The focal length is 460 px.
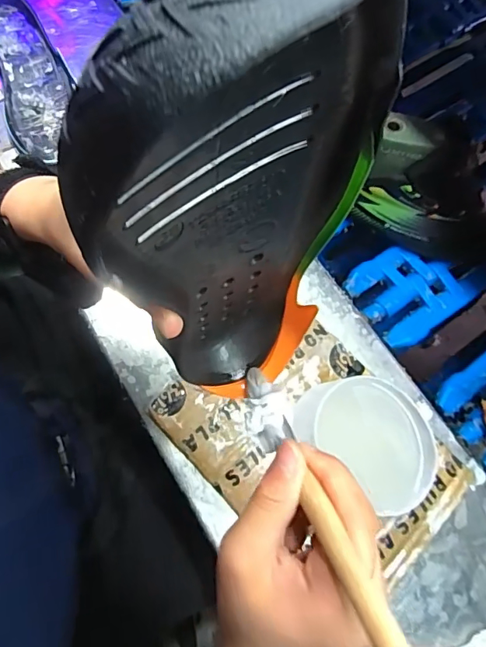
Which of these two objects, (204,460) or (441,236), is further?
(441,236)

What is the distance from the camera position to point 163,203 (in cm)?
13.7

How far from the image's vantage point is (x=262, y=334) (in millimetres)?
304

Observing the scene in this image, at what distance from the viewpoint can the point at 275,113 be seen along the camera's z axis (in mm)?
133

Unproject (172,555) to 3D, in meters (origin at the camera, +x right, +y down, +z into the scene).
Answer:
(-0.082, 0.220, 0.515)

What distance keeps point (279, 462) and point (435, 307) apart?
390 millimetres

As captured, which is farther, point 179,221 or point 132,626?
point 132,626

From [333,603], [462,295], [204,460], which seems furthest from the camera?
[462,295]

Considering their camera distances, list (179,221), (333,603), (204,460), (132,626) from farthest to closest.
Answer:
(132,626)
(204,460)
(333,603)
(179,221)

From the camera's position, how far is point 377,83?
125mm

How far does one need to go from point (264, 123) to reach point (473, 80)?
27.03 inches

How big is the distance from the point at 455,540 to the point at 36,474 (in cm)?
36.5

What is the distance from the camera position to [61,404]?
0.466 meters

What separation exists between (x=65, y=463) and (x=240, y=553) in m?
0.242

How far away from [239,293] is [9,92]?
40.5cm

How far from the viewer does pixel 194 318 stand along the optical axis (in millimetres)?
238

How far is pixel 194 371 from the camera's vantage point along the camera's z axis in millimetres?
285

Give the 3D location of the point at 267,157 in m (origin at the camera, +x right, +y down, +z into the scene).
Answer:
(0.007, -0.060, 0.157)

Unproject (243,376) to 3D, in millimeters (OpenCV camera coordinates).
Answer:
(-5, 27, 308)

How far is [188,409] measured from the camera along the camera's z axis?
441 millimetres

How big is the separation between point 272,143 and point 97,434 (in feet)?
1.389

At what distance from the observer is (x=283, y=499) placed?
234 millimetres
